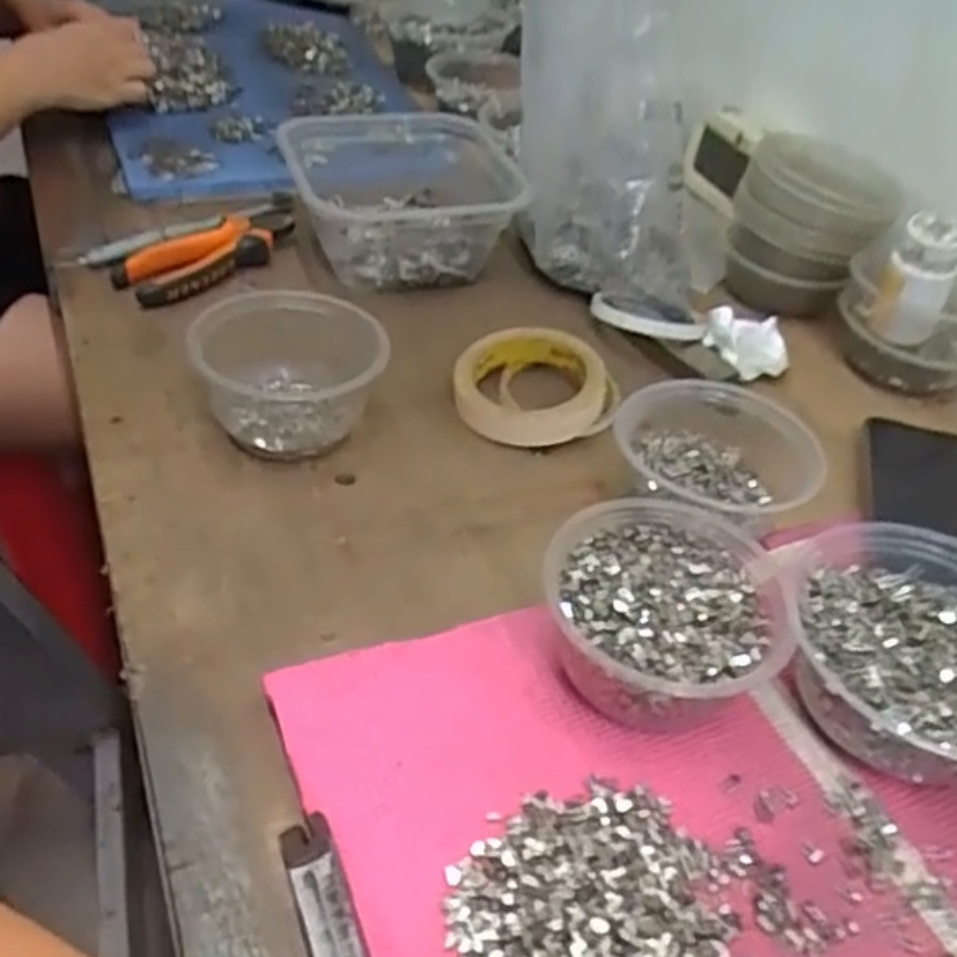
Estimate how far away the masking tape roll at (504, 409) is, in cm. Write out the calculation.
Edge pixels: (453, 389), (617, 390)
Actual span across the line of sight: about 11.0 cm
Span in the image = sqrt((617 - 453)^2 + (390 - 389)^2) = 164 px
Focal length: about 950 px
Depth = focal length * actual span / span in the image = 950 * 11.0 / 164 = 63.7 cm
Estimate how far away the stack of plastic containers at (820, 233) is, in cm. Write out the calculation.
Edge pixels: (837, 145), (765, 312)
Actual span across the line of sight: about 14.6 cm
Span in the image = sqrt((837 - 765)^2 + (312 - 145)^2) = 182 px
Depth = focal length * actual span / span in the image = 950 * 14.6 / 182 = 76.2 cm
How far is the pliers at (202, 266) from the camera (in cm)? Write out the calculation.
Edge pixels: (115, 288), (295, 221)
Actual span across the line of sight: about 14.7 cm
Span in the image = sqrt((295 - 115)^2 + (288 - 221)^2) = 192 px
Depth = focal length * actual span / span in the image = 950 * 14.7 / 192 = 72.7 cm
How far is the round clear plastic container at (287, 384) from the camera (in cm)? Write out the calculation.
Edge pixels: (187, 358), (390, 358)
Actual span across the line of sight: about 12.5 cm
Span in the image = 390 - 187 = 203 px
Depth = focal length * actual span / span in the image = 950 * 12.5 / 203 = 58.5 cm
